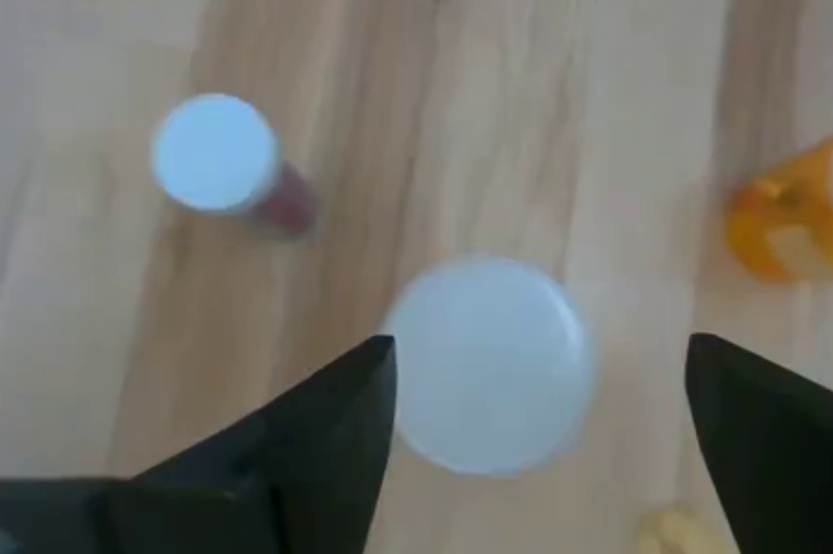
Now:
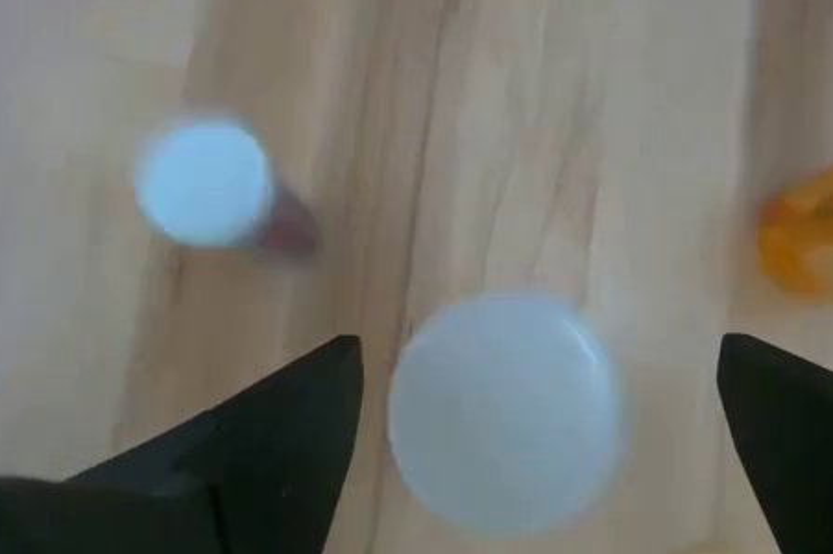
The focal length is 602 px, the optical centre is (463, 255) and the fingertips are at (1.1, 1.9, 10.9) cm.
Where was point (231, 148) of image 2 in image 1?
[241, 122]
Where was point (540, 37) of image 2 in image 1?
[526, 30]
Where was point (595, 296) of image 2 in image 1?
[573, 276]
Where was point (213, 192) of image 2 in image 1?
[221, 164]
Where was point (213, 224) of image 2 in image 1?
[221, 193]
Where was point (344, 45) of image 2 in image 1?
[343, 34]
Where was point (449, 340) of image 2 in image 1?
[430, 303]
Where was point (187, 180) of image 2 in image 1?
[197, 152]
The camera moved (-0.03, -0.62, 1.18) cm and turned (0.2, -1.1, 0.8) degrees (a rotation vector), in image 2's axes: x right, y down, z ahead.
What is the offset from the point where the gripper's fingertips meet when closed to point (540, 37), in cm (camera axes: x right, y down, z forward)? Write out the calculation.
Same point in image 1: (526, 30)
Lens distortion: small
Corrected for the turn = (526, 30) rotated by (-0.2, 1.1, -0.8) degrees = (534, 31)
Shift in x = 534 - 540 = -6 px, too small to triangulate
Depth ~ 19.6 cm
Right of the camera = (x - centre x) * depth / focal length = (540 - 463) * 19.6 / 602 = 2.5 cm
Down from the camera = (y - centre y) * depth / focal length = (37 - 255) * 19.6 / 602 = -7.1 cm
From the fingertips = (right, down, depth) - fingertips = (2.5, -7.1, 19.6) - (1.1, 1.9, 10.9) = (1.4, -9.0, 8.7) cm
Is that point where the fingertips would close? no
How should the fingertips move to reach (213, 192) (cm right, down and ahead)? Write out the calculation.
Same point in image 1: (221, 164)
Lens distortion: small
Corrected for the turn = (221, 164) rotated by (-0.2, 1.1, -0.8) degrees = (233, 170)
Shift in y = 170 - 192 = -22 px
Pixels from centre = 170 - 255 = -85 px
Depth = (focal length * move down - pixels from centre * move ahead) / shift = (602 * (-0.62) - (-85) * 1.18) / (-22) = (-373.24 - (-100.3)) / (-22) = -272.94 / (-22) = 12.4 cm
Right of the camera = (x - centre x) * depth / focal length = (213 - 463) * 12.4 / 602 = -5.1 cm
Down from the camera = (y - centre y) * depth / focal length = (192 - 255) * 12.4 / 602 = -1.3 cm
From the fingertips = (right, down, depth) - fingertips = (-5.1, -1.3, 12.4) - (1.1, 1.9, 10.9) = (-6.2, -3.2, 1.5) cm
Is that point where the fingertips would close? no
